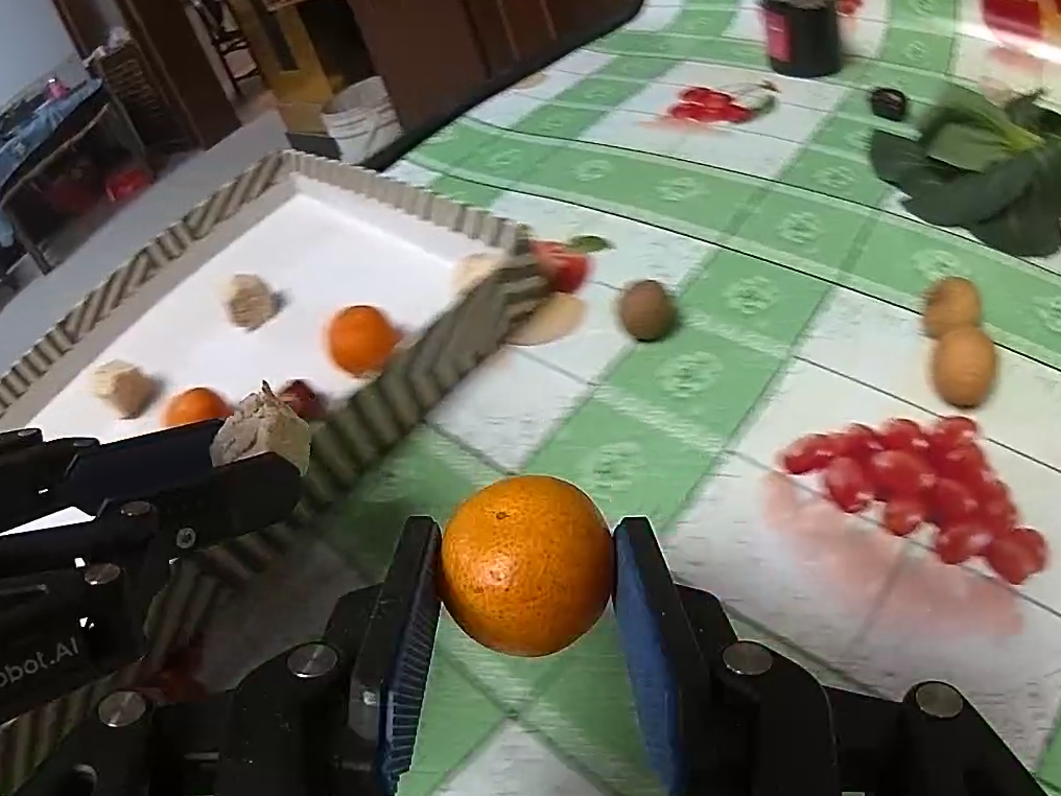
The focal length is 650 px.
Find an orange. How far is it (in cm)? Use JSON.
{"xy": [523, 548], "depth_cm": 10.4}
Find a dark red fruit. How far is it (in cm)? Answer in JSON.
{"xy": [843, 478], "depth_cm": 18.3}
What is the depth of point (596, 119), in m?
0.396
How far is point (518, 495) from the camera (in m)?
0.111
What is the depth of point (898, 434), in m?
0.186
